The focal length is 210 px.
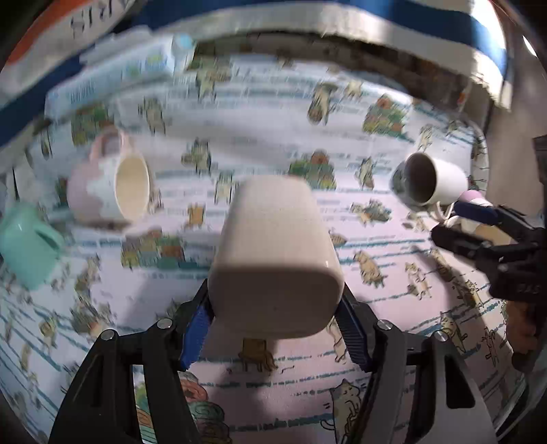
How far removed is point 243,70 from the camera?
184mm

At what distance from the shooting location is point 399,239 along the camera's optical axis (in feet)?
0.639

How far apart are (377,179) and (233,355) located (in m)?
0.301

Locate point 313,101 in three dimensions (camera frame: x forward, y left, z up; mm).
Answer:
(220, -50, 155)

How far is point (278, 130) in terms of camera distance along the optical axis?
0.242m

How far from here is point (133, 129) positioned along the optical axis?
202 millimetres

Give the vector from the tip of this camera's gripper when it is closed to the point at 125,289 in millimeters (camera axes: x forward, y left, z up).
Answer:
(4, 119, -15)

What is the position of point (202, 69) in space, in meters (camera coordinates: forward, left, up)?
(0.174, 0.078, 0.176)

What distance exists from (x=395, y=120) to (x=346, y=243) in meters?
0.217

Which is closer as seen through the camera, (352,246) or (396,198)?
(352,246)

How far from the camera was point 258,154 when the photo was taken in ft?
0.867

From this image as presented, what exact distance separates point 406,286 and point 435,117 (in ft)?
0.981

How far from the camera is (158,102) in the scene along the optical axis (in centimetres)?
18.8

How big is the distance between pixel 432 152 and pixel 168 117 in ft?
1.404

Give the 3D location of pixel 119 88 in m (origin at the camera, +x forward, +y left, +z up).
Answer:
(0.159, 0.185, 0.168)

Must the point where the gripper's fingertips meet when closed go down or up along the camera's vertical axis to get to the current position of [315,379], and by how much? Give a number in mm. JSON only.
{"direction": "down", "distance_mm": 57}

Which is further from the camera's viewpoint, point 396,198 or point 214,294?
point 396,198

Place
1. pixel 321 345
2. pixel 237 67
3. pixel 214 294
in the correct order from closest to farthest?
pixel 214 294, pixel 321 345, pixel 237 67

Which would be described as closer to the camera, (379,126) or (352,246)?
(352,246)

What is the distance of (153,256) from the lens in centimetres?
16.1

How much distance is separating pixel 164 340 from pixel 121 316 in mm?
94

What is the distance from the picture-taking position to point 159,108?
193 mm

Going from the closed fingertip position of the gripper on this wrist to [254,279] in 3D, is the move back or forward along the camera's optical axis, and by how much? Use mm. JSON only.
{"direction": "back", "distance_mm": 48}

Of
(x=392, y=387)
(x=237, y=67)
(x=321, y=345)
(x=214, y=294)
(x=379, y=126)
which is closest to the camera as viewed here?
(x=392, y=387)

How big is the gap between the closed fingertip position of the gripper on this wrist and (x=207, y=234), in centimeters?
8.4

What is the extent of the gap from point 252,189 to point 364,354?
0.370ft

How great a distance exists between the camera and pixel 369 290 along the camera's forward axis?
150 millimetres
